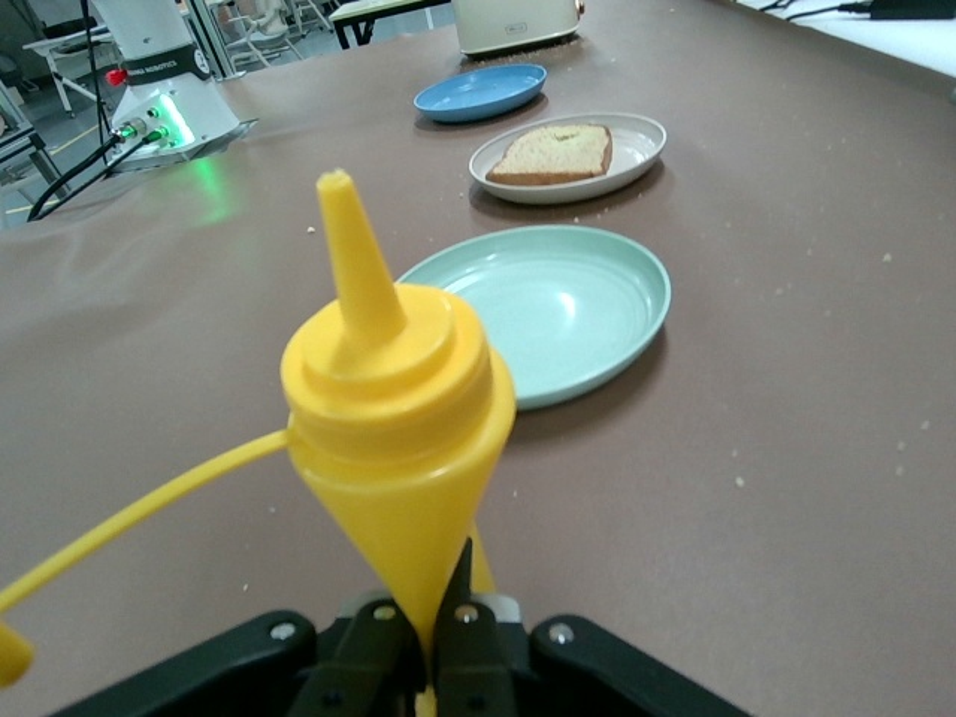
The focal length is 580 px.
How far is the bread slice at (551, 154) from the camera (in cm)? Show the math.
Physical size ≈ 10.9 cm
Opposite edges: (503, 157), (611, 151)
Size in the image = √((611 - 503)² + (157 - 151)²) = 108 px
Depth = focal length × physical size / size in the image = 580 × 10.9 / 108 = 58.5 cm
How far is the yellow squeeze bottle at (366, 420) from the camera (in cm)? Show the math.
Physical size ≈ 3.9 cm
Opposite edges: (297, 470), (485, 337)
Size in the image = √((485 - 297)² + (470 - 337)²) = 230 px
Depth = focal length × physical size / size in the image = 580 × 3.9 / 230 = 9.8 cm
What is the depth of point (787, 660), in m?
0.208
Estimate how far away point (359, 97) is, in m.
1.048
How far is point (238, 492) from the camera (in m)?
0.332
